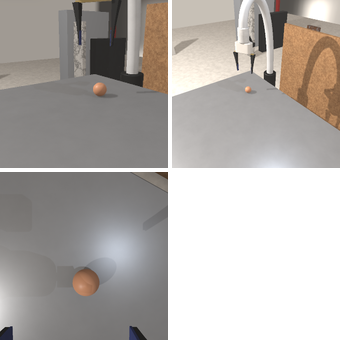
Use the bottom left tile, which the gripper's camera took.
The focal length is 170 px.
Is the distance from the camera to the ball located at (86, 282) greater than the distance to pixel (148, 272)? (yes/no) No
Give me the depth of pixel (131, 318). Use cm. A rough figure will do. 28 cm
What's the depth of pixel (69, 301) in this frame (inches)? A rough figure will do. 11 in
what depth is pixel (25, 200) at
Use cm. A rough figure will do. 26 cm
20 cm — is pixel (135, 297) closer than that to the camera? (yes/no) No
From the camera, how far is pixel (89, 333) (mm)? 286 mm
